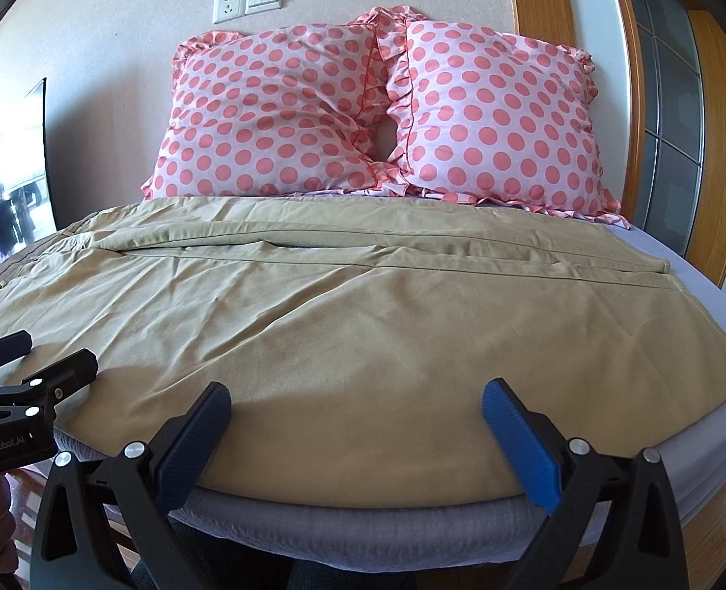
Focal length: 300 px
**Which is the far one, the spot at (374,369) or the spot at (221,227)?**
spot at (221,227)

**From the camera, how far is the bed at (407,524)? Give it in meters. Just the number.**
0.071

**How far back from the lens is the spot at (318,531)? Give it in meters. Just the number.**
0.069

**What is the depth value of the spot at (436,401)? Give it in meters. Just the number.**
0.112

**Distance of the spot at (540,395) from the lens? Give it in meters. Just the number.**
0.109

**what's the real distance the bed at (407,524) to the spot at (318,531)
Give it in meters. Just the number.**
0.027

